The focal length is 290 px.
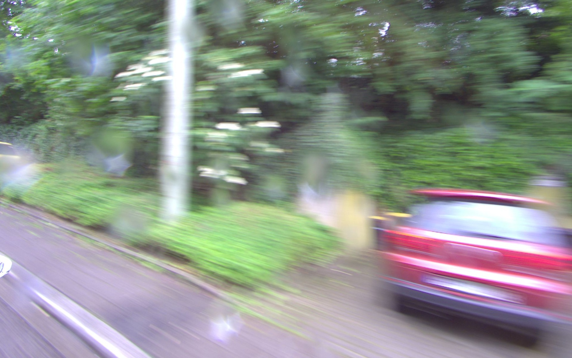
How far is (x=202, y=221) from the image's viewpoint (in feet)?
15.5

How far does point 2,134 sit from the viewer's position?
53.8ft

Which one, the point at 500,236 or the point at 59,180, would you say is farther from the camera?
the point at 59,180

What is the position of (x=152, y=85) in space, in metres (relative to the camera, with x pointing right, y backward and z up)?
(-2.24, -4.88, 1.62)

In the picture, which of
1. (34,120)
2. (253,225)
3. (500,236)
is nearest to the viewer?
(500,236)

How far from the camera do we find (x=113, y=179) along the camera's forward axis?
8.31 m

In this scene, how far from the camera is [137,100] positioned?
5.33m

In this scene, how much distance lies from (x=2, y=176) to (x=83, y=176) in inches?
99.8

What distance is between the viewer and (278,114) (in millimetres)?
6781

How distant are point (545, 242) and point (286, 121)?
4998 millimetres

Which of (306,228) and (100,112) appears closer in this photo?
(306,228)

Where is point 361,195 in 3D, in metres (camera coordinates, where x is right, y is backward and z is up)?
(2.02, -7.97, -0.22)

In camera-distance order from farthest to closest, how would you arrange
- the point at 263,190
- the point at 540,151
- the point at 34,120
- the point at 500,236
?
1. the point at 34,120
2. the point at 540,151
3. the point at 263,190
4. the point at 500,236

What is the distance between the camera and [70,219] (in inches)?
223

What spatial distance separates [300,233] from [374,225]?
5159mm

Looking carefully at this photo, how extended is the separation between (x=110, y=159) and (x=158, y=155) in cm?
602

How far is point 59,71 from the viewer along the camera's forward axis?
752 cm

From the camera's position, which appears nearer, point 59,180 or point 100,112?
point 100,112

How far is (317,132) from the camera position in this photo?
6.31m

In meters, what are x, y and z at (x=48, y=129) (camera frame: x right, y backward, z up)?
(-10.88, -13.36, 2.51)

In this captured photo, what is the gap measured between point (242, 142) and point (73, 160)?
1000cm

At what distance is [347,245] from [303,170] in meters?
1.85

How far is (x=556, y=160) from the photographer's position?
265 inches
